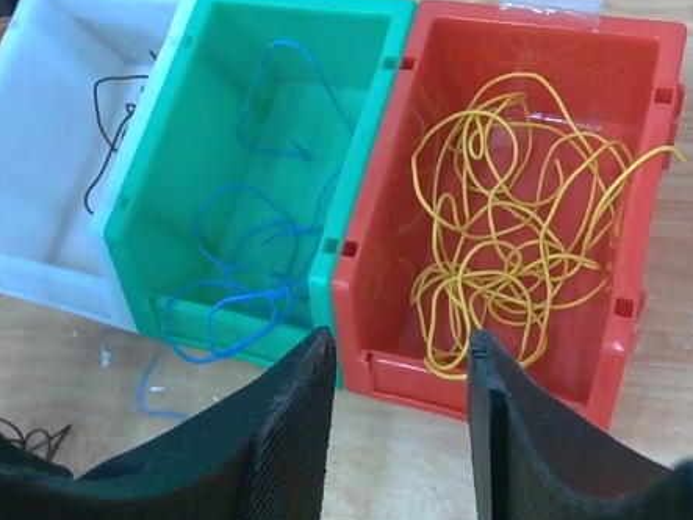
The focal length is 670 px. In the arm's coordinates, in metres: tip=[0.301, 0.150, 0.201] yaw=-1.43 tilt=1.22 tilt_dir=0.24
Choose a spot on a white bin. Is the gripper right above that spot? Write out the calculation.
White bin: at (93, 25)
Spot straight below the gripper: (517, 426)
Offset right in the picture ≈ -0.242 m
Offset up in the picture ≈ 0.236 m
Picture right, in the arm's axes = (cos(yaw), sin(yaw)) = (cos(-1.43), sin(-1.43)) = (0.140, -0.990)
Picture up, in the arm's axes = (-sin(yaw), cos(yaw)) = (0.990, 0.140)
Move = offset right × picture right + offset up × picture up = -0.242 × (0.140, -0.990) + 0.236 × (0.990, 0.140) = (0.200, 0.273) m
Goal = tip + move = (0.301, 0.150) + (0.200, 0.273) = (0.501, 0.423) m
Distance to move = √(0.200² + 0.273²) = 0.338 m
Lined up (within 0.02 m)? 0.338 ≥ 0.02, so no
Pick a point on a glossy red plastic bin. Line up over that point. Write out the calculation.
Glossy red plastic bin: at (609, 58)
Spot straight below the gripper: (517, 426)
Offset right in the picture ≈ 0.056 m
Offset up in the picture ≈ 0.152 m
Picture right, in the arm's axes = (cos(yaw), sin(yaw)) = (cos(-1.43), sin(-1.43)) = (0.140, -0.990)
Picture up, in the arm's axes = (-sin(yaw), cos(yaw)) = (0.990, 0.140)
Move = offset right × picture right + offset up × picture up = 0.056 × (0.140, -0.990) + 0.152 × (0.990, 0.140) = (0.158, -0.034) m
Goal = tip + move = (0.301, 0.150) + (0.158, -0.034) = (0.459, 0.116) m
Distance to move = √(0.158² + (-0.034)²) = 0.162 m
Lined up before the move (within 0.02 m)? 0.162 ≥ 0.02, so no
